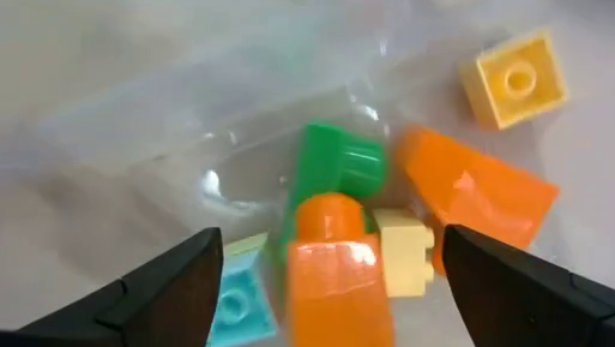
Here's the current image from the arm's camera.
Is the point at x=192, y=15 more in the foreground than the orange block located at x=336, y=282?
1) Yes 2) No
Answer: 2)
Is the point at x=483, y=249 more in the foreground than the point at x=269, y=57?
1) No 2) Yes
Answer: 2)
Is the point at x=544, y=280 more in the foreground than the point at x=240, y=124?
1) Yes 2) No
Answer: 1)
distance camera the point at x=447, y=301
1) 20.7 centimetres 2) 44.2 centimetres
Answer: 1)
